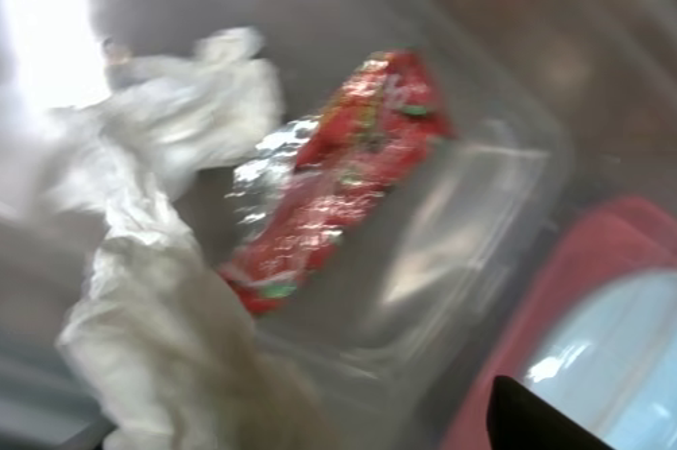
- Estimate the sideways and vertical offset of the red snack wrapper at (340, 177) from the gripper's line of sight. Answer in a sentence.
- The move is 0.0 inches right and 0.5 inches up.
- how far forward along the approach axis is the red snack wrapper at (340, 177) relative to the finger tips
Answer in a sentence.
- That'd be 4.7 inches.
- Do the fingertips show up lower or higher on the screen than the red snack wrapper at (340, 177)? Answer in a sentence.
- The fingertips are lower in the image.
